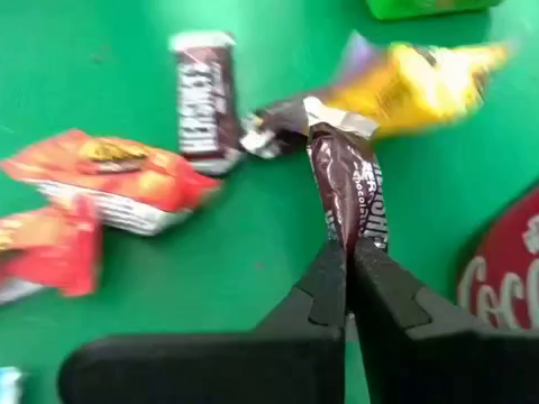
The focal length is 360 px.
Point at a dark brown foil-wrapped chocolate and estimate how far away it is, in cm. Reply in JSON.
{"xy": [209, 124], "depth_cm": 16.4}
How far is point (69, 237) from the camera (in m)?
0.119
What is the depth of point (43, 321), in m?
0.129
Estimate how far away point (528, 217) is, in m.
0.102
